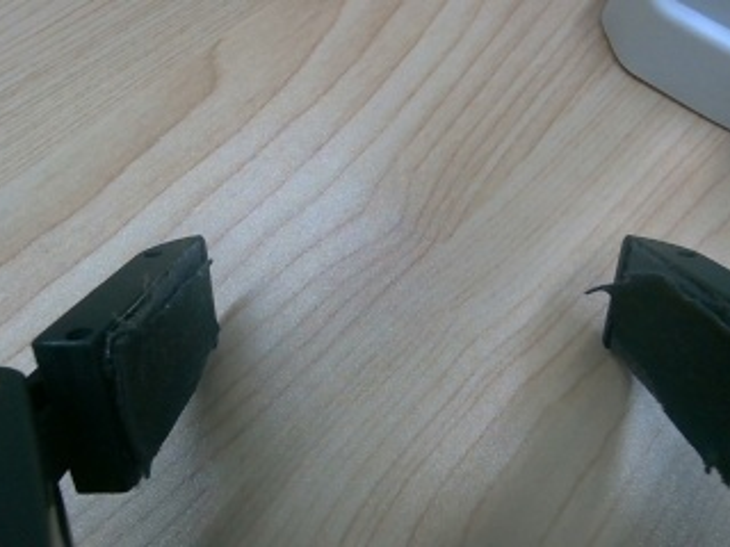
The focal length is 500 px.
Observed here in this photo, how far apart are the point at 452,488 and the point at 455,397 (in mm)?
17

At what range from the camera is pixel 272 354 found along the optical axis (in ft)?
0.342

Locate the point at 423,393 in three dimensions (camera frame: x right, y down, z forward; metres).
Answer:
(0.012, 0.024, 0.101)

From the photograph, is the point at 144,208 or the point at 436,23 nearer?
the point at 144,208

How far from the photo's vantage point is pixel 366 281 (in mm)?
111

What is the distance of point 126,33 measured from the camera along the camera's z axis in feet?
0.468

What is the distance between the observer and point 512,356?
4.08 inches

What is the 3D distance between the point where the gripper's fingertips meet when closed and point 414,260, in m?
0.005

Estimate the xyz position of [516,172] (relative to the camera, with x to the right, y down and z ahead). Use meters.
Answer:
(0.038, -0.025, 0.122)

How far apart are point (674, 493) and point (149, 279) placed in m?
0.102

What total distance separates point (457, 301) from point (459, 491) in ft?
0.126

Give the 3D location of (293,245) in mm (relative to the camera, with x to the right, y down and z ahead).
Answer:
(-16, -7, 115)

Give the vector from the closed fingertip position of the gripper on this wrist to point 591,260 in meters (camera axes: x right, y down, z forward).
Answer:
(0.040, -0.005, 0.001)

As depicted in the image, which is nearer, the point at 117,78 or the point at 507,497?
the point at 507,497

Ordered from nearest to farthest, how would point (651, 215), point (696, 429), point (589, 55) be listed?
point (696, 429) < point (651, 215) < point (589, 55)

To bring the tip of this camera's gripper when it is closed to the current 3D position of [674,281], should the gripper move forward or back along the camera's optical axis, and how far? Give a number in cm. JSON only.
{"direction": "back", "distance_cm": 3.6}

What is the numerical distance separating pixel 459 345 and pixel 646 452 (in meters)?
0.042

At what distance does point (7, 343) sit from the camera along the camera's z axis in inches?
4.18

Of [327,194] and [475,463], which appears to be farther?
[327,194]

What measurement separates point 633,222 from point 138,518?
12.3cm

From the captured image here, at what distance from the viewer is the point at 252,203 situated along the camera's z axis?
0.119 meters

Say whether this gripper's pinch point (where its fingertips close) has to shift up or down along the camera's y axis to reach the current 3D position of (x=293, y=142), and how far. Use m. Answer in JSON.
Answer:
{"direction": "up", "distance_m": 0.035}

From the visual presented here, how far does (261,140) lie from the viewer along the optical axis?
0.416 ft

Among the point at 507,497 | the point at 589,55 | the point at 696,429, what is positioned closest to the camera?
the point at 696,429

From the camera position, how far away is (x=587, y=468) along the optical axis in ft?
0.312

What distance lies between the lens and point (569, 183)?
12.1 centimetres

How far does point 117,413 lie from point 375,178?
3.09 inches
